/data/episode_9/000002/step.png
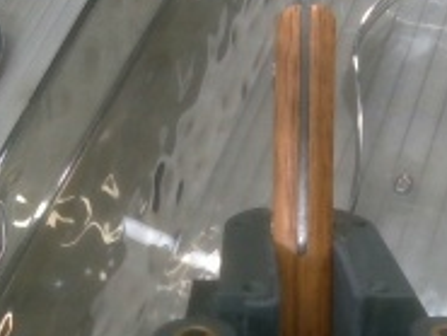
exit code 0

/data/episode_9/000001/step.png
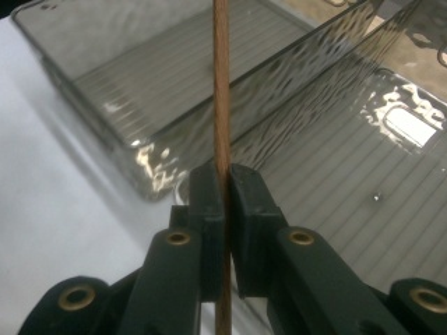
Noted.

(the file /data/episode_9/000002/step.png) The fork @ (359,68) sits 22 cm from the camera.
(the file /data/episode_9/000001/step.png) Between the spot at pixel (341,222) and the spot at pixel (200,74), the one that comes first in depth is the spot at pixel (341,222).
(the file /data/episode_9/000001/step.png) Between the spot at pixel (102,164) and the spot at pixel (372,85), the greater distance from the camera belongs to the spot at pixel (372,85).
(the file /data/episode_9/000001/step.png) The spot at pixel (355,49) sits 21 cm from the camera.
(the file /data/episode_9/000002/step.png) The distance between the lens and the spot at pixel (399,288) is 7 cm.
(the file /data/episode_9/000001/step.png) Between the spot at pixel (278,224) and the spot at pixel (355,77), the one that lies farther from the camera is the spot at pixel (355,77).
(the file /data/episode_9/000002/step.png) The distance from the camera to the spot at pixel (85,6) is 17 cm.
